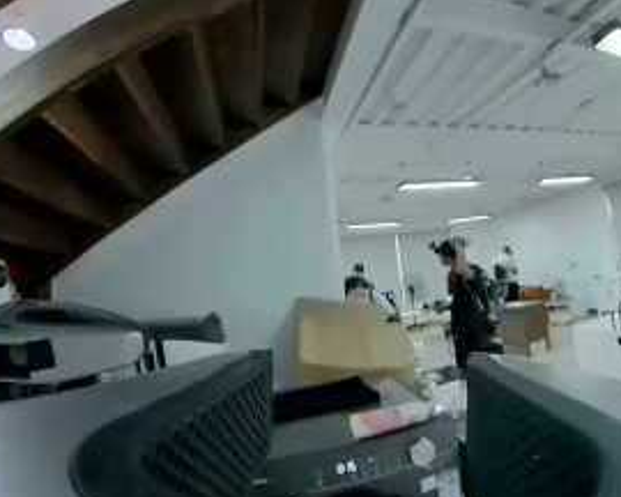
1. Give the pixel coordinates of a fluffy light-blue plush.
fluffy light-blue plush not visible
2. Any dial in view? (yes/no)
yes
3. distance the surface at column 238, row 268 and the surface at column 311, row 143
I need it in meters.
0.95 m
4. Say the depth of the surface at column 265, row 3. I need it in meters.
1.24 m
